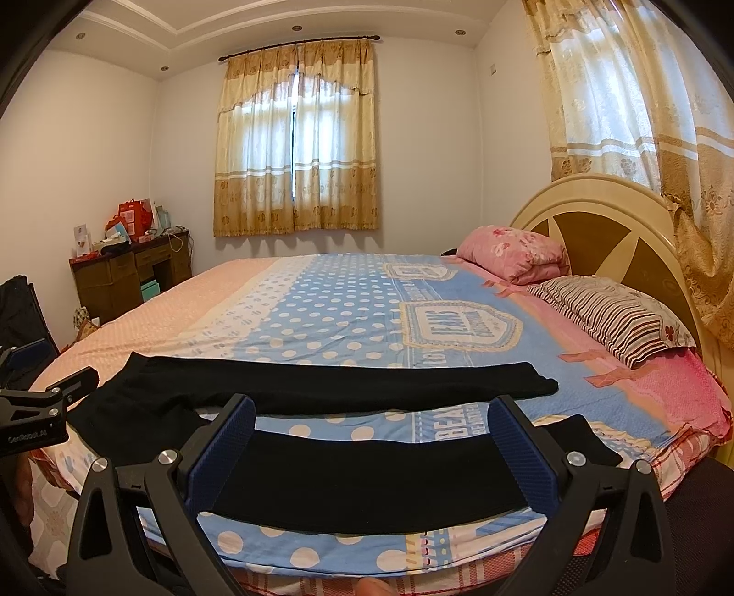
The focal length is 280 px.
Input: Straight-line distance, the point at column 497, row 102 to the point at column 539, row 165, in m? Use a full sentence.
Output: The distance of the point at column 497, row 102 from the point at column 539, row 165 is about 0.82 m.
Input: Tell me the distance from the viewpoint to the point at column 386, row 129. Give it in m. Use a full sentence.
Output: Looking through the camera, the point at column 386, row 129 is about 2.07 m away.
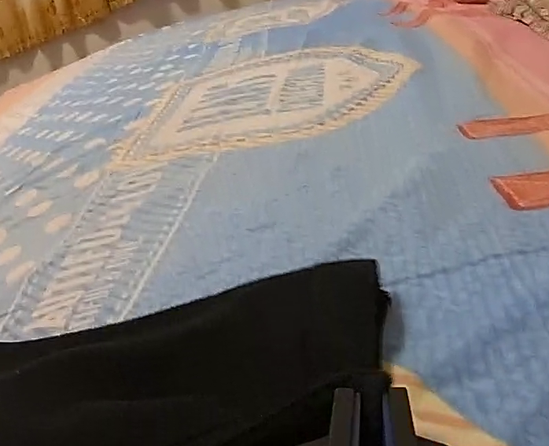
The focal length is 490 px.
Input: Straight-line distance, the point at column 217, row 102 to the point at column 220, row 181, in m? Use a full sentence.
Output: The distance of the point at column 217, row 102 from the point at column 220, row 181 is about 0.23 m.
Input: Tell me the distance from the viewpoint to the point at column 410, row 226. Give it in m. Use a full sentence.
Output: Looking through the camera, the point at column 410, row 226 is about 0.23 m away.
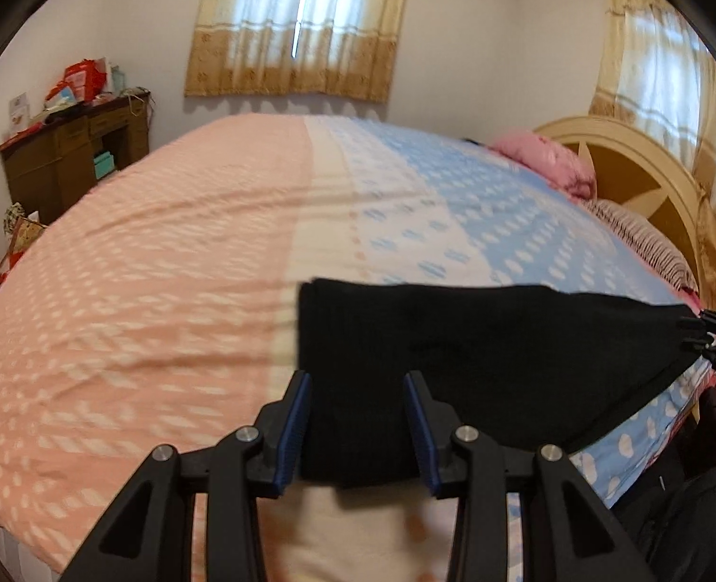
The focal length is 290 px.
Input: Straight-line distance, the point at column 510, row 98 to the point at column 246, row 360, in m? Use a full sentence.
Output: The distance of the point at column 510, row 98 from the point at column 246, row 360 is about 2.64 m.
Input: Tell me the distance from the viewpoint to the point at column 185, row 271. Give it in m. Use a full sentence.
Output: Looking through the camera, the point at column 185, row 271 is about 0.20 m away.
